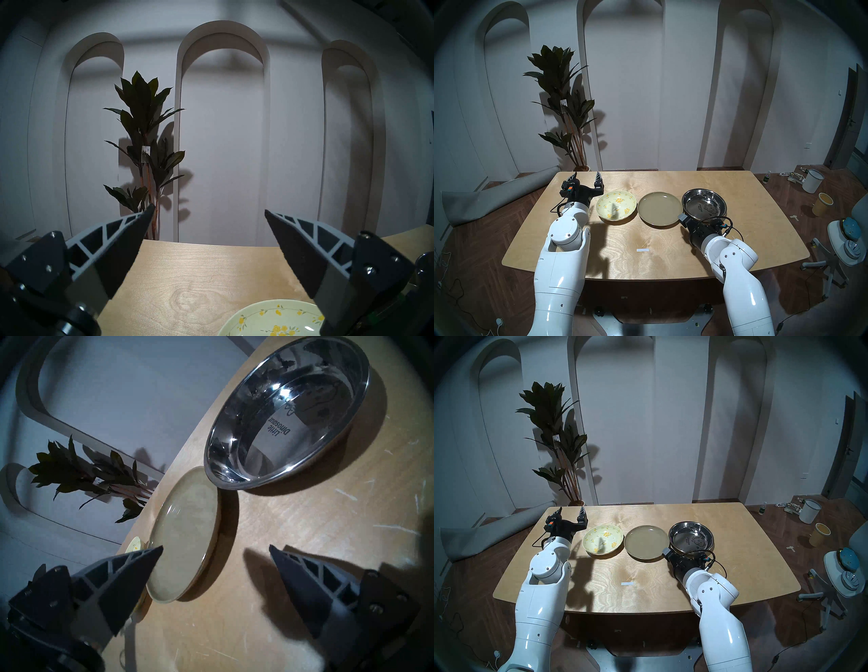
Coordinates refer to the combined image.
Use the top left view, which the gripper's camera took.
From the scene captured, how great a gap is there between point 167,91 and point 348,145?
1.791 m

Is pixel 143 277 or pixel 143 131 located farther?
pixel 143 131

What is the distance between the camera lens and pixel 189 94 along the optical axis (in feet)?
4.972

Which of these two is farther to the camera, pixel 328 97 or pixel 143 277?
pixel 328 97

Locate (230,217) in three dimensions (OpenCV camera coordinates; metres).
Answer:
(0.165, 0.494, 1.590)

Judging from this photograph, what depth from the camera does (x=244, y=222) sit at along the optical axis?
1.589 metres

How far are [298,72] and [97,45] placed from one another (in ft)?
6.653

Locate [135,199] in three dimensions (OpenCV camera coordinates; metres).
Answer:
(-0.534, 0.222, 1.094)

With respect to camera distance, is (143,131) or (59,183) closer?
(143,131)

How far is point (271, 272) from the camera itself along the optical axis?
1.037ft

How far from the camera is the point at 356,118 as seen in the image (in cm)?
150.6

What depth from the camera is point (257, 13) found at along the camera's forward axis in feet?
4.151

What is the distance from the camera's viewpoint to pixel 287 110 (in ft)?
4.371

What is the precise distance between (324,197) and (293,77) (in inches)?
46.93

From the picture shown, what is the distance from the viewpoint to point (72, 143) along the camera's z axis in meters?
1.530

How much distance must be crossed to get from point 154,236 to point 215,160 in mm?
855

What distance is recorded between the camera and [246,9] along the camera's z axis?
1263 mm
